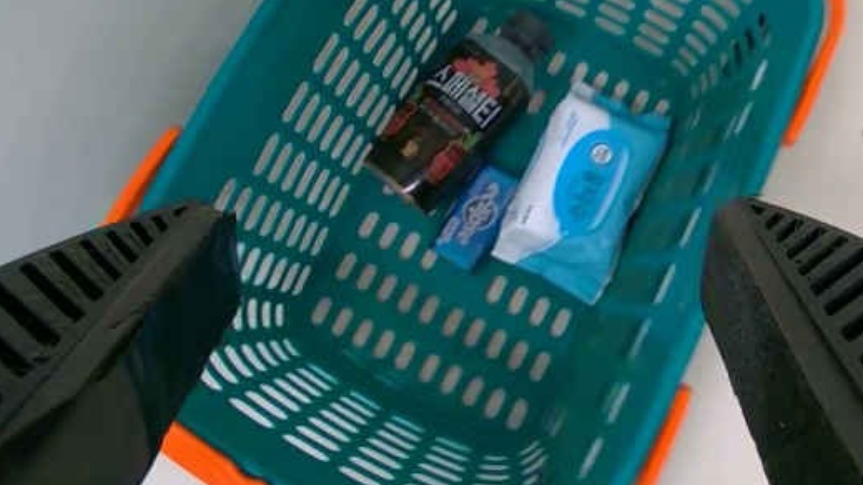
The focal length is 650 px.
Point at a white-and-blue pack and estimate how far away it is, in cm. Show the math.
Location: (599, 151)
Opposite edges: (529, 169), (632, 212)
Apparent size = √((632 − 529)² + (212 − 169)²) = 112 px
Actual size ≈ 7.8 cm
Distance from the camera = focal length × actual size / apparent size = 650 × 7.8 / 112 = 45.3 cm
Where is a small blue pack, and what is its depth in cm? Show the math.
Location: (466, 240)
Opposite edges: (454, 261), (499, 171)
Apparent size = √((499 − 454)² + (261 − 171)²) = 101 px
Actual size ≈ 7.5 cm
Distance from the camera = focal length × actual size / apparent size = 650 × 7.5 / 101 = 48.3 cm
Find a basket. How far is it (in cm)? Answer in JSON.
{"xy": [413, 411], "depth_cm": 45.8}
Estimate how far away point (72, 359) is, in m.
0.075
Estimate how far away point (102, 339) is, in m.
0.078
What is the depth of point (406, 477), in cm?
35.1
